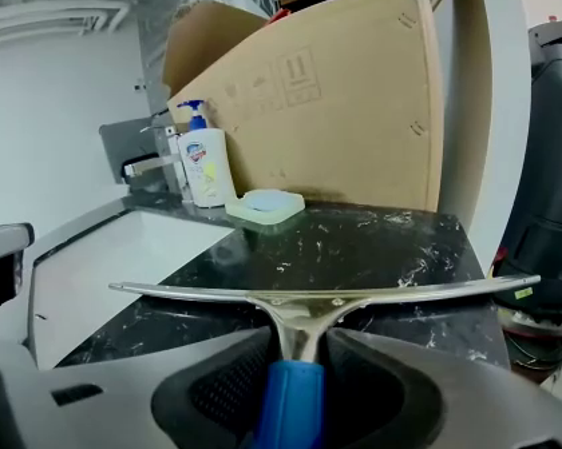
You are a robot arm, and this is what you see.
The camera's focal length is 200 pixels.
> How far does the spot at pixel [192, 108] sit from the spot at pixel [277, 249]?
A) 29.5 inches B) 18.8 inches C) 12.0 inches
C
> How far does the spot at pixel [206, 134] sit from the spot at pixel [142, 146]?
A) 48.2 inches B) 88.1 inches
B
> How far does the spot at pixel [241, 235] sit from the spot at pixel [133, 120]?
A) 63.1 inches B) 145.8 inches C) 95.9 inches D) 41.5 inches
C
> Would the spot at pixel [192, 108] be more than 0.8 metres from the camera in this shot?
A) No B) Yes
A
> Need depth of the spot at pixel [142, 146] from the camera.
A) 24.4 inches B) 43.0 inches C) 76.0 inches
C
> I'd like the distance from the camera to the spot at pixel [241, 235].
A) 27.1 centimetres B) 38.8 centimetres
A
